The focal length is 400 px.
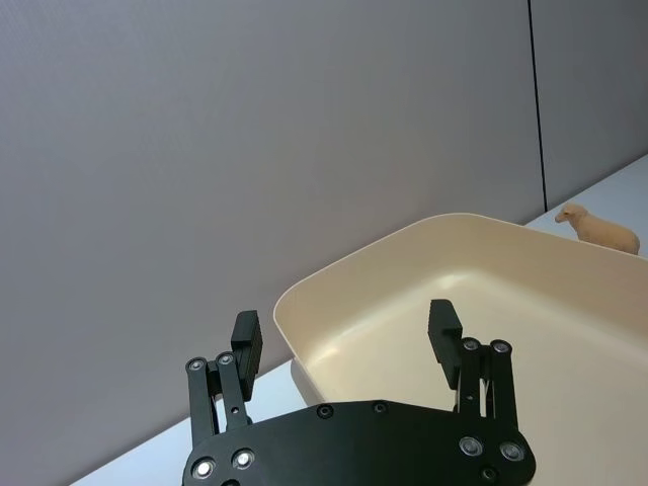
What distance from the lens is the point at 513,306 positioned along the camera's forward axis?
39.0 centimetres

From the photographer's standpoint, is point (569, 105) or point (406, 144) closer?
point (406, 144)

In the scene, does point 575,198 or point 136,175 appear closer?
point 136,175

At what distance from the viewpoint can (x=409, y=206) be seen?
44.5cm

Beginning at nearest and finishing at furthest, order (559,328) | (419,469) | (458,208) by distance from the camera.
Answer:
(419,469) → (559,328) → (458,208)

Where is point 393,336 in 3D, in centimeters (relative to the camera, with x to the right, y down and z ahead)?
(6.8, 10.1, 40.4)

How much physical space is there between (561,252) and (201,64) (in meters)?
0.339

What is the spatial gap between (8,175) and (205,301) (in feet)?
0.570

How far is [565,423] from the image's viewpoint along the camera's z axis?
0.274 metres

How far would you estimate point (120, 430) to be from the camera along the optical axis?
1.155 ft

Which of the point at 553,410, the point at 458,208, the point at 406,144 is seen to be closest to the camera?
the point at 553,410

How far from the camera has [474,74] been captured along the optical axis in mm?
438

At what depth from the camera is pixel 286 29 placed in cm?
33.6

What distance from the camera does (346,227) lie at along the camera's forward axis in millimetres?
414

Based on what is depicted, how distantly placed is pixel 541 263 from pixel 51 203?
1.347 ft

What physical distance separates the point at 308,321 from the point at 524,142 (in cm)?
35.2

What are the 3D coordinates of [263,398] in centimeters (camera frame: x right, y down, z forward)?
(-6.0, 15.7, 38.7)

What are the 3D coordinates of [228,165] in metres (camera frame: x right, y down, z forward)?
(-0.084, -0.061, 0.343)

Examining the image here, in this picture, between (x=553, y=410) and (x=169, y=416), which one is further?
(x=169, y=416)

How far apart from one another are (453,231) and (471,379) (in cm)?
31.5

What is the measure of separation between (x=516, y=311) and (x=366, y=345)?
0.150m

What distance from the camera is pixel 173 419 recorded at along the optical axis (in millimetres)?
374

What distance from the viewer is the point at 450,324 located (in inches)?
6.60
